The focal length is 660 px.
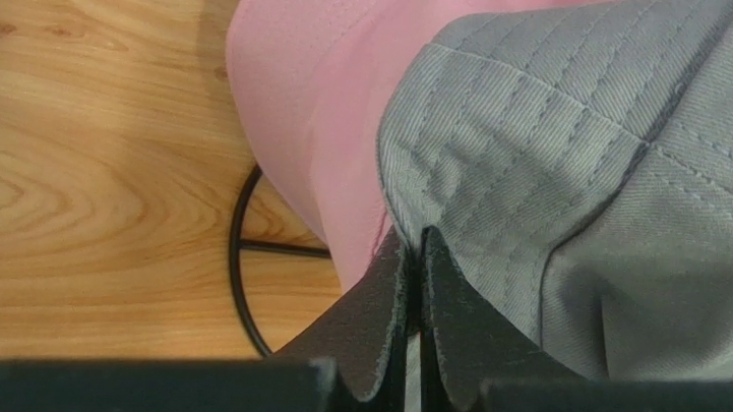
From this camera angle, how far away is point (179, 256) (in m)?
0.302

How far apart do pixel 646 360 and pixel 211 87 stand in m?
0.240

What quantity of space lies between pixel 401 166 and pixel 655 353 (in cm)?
7.5

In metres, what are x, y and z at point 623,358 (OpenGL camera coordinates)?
(0.061, -0.036, -0.155)

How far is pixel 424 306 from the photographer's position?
0.325 feet

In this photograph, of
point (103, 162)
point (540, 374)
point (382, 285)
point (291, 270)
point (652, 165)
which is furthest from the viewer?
point (291, 270)

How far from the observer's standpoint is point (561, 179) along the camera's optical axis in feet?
0.461

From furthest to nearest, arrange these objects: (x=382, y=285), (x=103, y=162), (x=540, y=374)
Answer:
(x=103, y=162)
(x=382, y=285)
(x=540, y=374)

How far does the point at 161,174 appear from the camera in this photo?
302mm

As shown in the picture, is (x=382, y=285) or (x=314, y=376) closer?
(x=314, y=376)

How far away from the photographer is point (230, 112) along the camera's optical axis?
0.329 m

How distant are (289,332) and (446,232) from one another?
202 mm

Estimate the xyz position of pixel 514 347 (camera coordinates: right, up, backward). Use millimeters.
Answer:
(19, -18, -83)

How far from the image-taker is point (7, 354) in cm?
25.3

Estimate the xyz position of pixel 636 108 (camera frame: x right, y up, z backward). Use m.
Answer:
(0.058, 0.021, -0.136)

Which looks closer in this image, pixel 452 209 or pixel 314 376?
pixel 314 376

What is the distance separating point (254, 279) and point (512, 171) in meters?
0.206

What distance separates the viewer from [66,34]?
0.281 meters

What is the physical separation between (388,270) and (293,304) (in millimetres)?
232

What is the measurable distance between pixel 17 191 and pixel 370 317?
215 mm

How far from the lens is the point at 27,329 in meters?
0.258

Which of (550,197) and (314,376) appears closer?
(314,376)

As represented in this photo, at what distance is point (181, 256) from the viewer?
0.992ft
